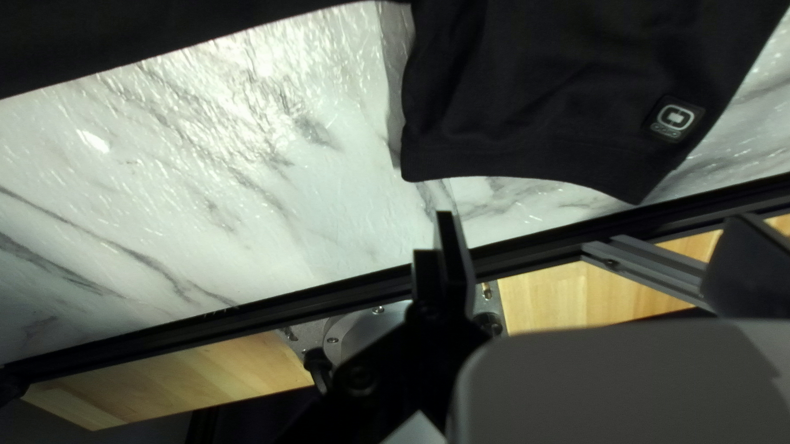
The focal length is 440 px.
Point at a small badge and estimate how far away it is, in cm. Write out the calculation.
Pixel: (676, 116)
Edge pixels: (655, 106), (691, 130)
Size in pixels = √((691 − 655)² + (130 − 106)²) = 43 px
Physical size ≈ 2.3 cm
Distance = focal length × physical size / size in pixels = 440 × 2.3 / 43 = 23.5 cm
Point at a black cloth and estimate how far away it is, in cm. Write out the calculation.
Pixel: (539, 76)
Edge pixels: (403, 101), (728, 101)
Size in pixels = 728 − 403 = 325 px
Physical size ≈ 16.5 cm
Distance = focal length × physical size / size in pixels = 440 × 16.5 / 325 = 22.3 cm
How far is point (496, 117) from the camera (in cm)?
22.0
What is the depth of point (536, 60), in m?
0.21
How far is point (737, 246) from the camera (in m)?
0.13
